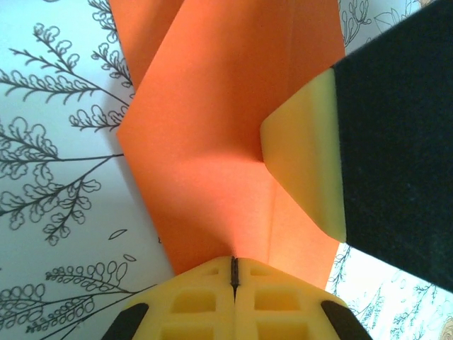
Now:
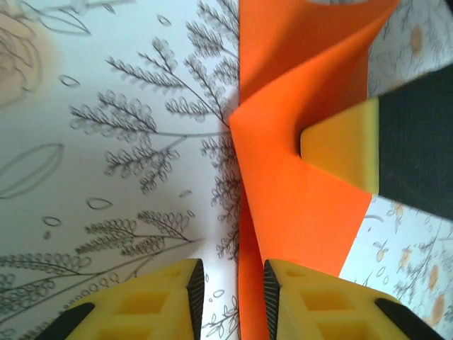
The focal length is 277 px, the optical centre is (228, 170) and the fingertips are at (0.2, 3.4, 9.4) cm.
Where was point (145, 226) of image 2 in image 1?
[60, 287]
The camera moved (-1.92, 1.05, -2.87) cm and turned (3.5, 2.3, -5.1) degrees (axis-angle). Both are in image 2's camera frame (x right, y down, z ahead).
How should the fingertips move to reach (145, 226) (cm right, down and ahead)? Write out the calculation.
Same point in image 1: (60, 287)
Lens distortion: small
With the camera's turn undone = (60, 287) rotated by (-3.5, -2.3, 5.1) degrees = (28, 294)
Shift in x = 28 − 145 = -117 px
Pixels from centre = 28 − 228 = -200 px
Depth = (focal length × move right − pixels from centre × move ahead) / shift = (277 × (-1.92) − (-200) × (-2.87)) / (-117) = (-531.84 − 574) / (-117) = -1105.84 / (-117) = 9.5 cm
Right of the camera = (x − centre x) × depth / focal length = (145 − 228) × 9.5 / 277 = -2.8 cm
Down from the camera = (y − centre y) × depth / focal length = (226 − 170) × 9.5 / 277 = 1.9 cm
From the fingertips = (right, down, depth) − fingertips = (-2.8, 1.9, 9.5) − (0.2, 3.4, 9.4) = (-3.0, -1.5, 0.1) cm
Between the fingers? maybe
